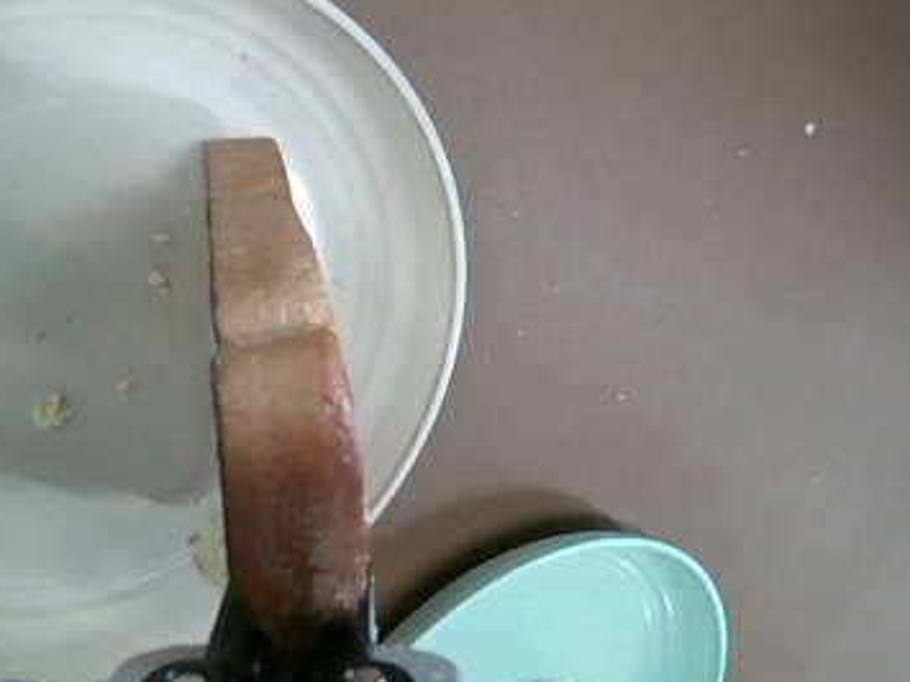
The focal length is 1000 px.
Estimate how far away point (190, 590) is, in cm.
29.3
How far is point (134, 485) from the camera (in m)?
0.28
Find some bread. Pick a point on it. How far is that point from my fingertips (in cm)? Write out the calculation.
Where the fingertips would meet: pixel (299, 607), depth ≈ 16.4 cm
Bread: pixel (288, 449), depth ≈ 13.6 cm
Ahead = object depth − fingertip depth = 13.6 − 16.4 = -2.8 cm
Right of the fingertips ≈ 0.0 cm
Down from the fingertips ≈ -3.2 cm
Straight-line distance = √(ahead² + right² + down²) = √((-2.8)² + 0.0² + (-3.2)²) = 4.3 cm
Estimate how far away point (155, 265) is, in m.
0.26
